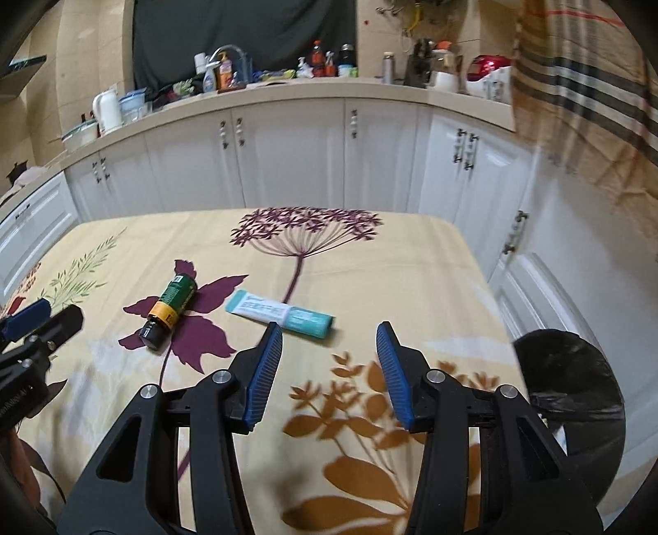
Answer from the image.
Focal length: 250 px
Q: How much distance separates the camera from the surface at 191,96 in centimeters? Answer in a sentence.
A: That's 112.0 cm.
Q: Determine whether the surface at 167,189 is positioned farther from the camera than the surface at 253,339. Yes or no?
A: Yes
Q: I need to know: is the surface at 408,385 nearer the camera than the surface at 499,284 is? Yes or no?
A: Yes
